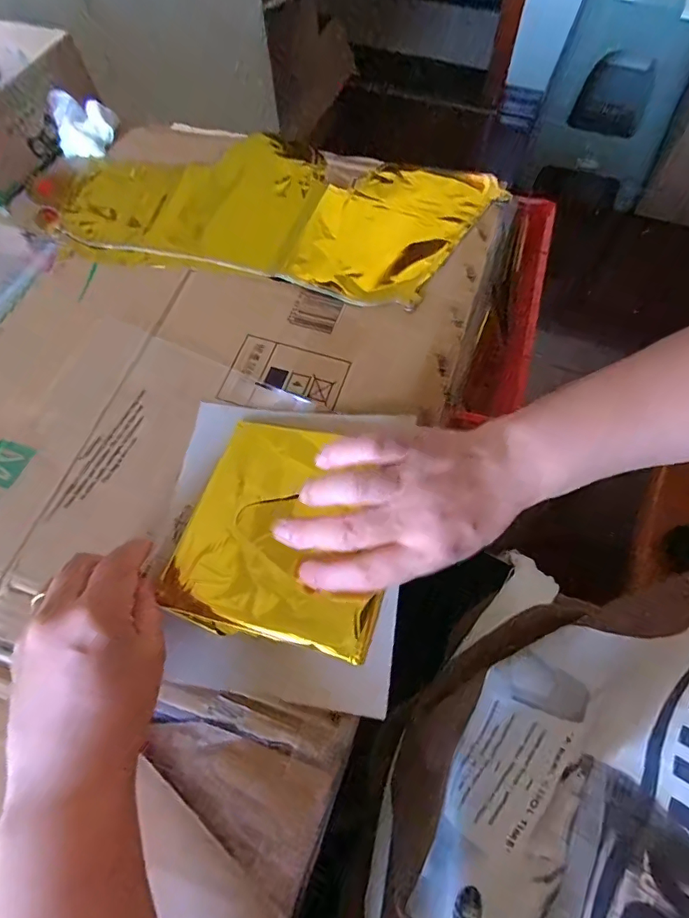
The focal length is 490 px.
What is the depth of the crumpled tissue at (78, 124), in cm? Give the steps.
Endpoints: (53, 120), (118, 120)
Physical span ≈ 6.7 cm
Apparent span = 118 − 53 = 65 px
Depth = focal length × physical span / apparent span = 490 × 6.7 / 65 = 50.5 cm
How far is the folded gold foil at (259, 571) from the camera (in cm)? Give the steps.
Endpoints: (174, 548), (383, 597)
Physical span ≈ 14.0 cm
Apparent span = √((383 − 174)² + (597 − 548)²) = 215 px
Depth = focal length × physical span / apparent span = 490 × 14.0 / 215 = 31.9 cm
